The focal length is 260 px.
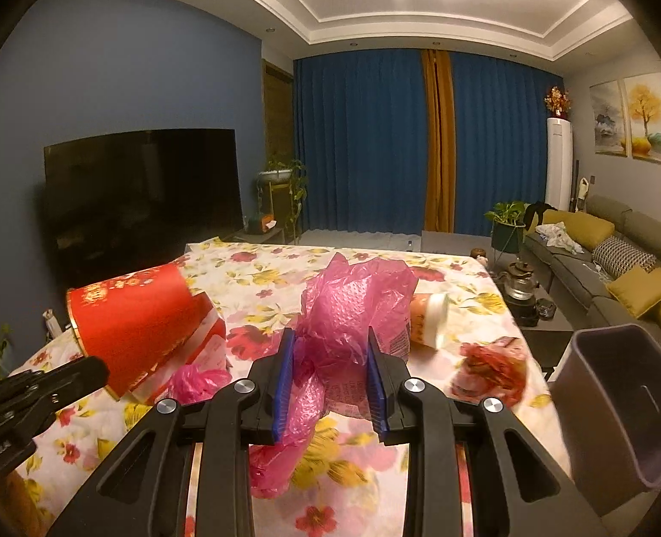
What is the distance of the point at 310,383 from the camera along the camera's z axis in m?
0.105

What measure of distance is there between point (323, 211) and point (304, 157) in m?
0.744

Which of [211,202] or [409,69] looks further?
[409,69]

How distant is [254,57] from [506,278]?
2801mm

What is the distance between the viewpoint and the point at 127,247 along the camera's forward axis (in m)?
1.043

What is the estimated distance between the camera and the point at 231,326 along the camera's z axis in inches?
14.16

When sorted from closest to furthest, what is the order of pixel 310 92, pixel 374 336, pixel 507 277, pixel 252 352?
pixel 374 336 → pixel 252 352 → pixel 507 277 → pixel 310 92

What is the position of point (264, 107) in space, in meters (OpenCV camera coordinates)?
(-0.681, -1.677, 2.326)

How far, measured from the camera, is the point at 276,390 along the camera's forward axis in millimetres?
76

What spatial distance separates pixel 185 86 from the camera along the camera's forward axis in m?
1.273

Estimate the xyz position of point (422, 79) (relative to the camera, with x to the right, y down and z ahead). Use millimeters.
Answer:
(1089, -2237, 2390)

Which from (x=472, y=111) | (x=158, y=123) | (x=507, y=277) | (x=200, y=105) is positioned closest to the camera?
(x=507, y=277)

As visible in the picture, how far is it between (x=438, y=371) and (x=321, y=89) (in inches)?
135.59

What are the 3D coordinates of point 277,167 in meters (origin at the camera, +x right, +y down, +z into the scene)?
(-0.463, -0.891, 2.183)

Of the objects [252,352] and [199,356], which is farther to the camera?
[252,352]

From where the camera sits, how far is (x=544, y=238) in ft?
5.592

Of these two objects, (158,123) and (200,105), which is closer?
(158,123)

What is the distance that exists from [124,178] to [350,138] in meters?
2.603

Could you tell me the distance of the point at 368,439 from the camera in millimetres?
193

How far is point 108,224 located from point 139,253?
259 millimetres

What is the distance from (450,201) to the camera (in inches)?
112.36

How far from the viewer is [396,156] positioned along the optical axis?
2865 mm

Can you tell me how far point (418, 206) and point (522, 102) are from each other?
2010mm
